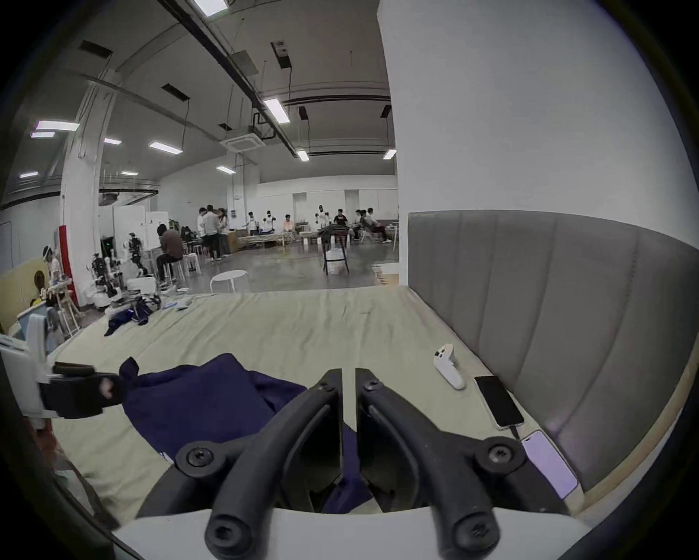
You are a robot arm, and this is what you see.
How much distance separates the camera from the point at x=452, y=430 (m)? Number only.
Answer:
0.279
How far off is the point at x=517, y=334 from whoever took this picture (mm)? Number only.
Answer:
320
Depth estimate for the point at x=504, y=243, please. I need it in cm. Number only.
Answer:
35.8
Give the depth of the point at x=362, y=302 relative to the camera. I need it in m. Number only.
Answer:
0.880
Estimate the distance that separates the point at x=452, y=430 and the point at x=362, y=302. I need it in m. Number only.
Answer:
0.640
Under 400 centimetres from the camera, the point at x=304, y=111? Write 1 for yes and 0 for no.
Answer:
0
